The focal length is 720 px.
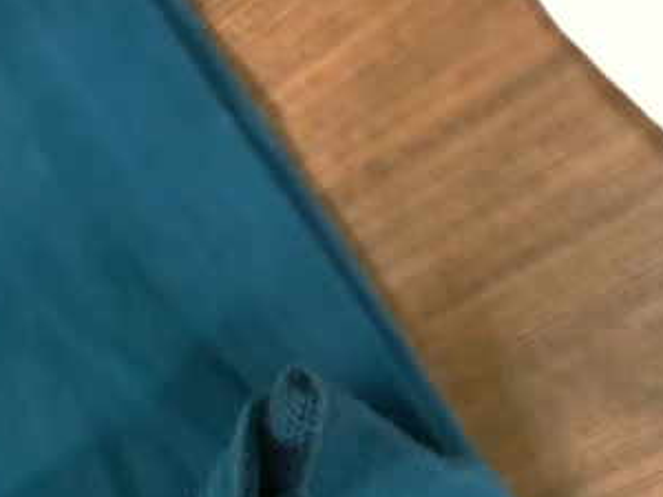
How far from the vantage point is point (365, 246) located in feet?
0.457

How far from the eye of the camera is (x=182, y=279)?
145 mm

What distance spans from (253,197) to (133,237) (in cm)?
2.7

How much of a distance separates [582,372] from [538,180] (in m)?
0.037

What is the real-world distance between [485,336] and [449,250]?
0.018 m

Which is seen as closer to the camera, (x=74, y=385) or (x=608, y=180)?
(x=608, y=180)

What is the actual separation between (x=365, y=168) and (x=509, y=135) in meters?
0.026

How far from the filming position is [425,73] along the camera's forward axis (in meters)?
0.134

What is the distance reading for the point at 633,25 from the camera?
0.411 ft

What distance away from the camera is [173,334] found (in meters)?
0.147

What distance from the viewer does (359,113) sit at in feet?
0.447

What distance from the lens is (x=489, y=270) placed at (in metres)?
0.137

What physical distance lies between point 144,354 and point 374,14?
0.267 ft

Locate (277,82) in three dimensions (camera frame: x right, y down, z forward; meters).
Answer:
(-0.010, -0.031, 0.138)

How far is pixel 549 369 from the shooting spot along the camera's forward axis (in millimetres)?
138

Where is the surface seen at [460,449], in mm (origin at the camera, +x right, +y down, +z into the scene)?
(26, 40, 142)

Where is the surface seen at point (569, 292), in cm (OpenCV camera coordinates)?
(4.4, 0.8, 13.5)

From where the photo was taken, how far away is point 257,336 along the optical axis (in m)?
0.144
